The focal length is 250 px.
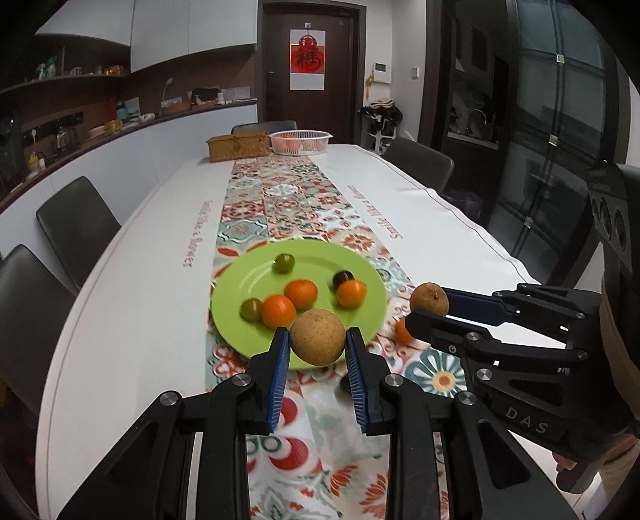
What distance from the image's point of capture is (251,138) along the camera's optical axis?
87.0 cm

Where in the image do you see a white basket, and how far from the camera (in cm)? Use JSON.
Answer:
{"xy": [300, 142], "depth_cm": 88.9}

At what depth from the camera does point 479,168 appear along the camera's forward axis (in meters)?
1.92

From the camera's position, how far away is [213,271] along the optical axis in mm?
364

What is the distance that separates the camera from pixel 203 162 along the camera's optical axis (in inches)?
36.20

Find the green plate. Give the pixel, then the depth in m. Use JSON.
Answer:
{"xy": [236, 324], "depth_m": 0.268}

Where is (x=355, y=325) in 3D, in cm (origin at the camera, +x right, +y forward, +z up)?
(4.4, 27.5, -6.1)

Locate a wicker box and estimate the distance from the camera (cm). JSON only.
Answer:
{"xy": [237, 145], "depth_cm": 87.2}

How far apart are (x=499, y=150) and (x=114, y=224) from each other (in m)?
2.08

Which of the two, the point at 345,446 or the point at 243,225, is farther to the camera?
the point at 243,225

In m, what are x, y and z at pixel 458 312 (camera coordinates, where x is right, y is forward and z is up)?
(0.095, 0.145, -0.027)

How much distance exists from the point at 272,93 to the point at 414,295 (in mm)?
2444

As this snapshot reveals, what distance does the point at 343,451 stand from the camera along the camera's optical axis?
0.18m

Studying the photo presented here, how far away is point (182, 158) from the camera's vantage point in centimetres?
161.1

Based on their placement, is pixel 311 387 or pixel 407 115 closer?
pixel 311 387

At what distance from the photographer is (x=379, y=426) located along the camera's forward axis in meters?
0.07

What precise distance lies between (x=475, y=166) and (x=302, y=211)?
90.15 inches

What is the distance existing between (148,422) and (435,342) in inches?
5.42

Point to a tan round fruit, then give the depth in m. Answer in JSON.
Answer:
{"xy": [317, 337], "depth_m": 0.110}

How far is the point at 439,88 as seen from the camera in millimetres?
1358

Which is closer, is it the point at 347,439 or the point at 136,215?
the point at 347,439
